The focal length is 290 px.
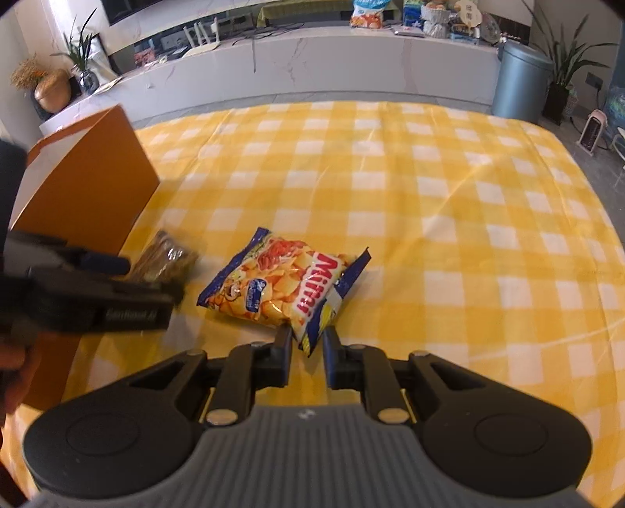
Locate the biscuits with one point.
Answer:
[168,258]

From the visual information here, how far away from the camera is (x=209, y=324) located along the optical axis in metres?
0.198

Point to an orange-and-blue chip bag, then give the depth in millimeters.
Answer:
(274, 285), 154 millimeters

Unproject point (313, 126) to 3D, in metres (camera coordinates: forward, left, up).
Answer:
(0.325, -0.004, 0.163)

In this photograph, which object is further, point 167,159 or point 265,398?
point 167,159

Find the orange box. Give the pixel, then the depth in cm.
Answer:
[86, 188], 19.7 cm

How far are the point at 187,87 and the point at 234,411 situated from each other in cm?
160.4

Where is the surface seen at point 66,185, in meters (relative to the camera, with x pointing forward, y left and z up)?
(0.173, 0.203, 0.065)

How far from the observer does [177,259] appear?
20.6 centimetres

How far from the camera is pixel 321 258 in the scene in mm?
157

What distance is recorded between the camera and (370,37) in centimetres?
94.7

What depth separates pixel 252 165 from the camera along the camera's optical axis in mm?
293

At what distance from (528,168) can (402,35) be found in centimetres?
111.8

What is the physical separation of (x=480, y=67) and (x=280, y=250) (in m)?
1.399

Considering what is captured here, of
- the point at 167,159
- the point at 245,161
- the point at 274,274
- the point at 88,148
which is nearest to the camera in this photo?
the point at 274,274

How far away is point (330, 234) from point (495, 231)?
0.144 metres

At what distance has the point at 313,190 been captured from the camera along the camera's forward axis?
0.260 meters

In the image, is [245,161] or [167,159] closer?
[245,161]

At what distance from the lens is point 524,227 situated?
0.212 metres

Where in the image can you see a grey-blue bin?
(522,78)

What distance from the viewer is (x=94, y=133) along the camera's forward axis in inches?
7.57

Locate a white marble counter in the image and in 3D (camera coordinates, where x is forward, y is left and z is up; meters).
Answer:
(313, 70), at (1.120, -0.015, 0.869)
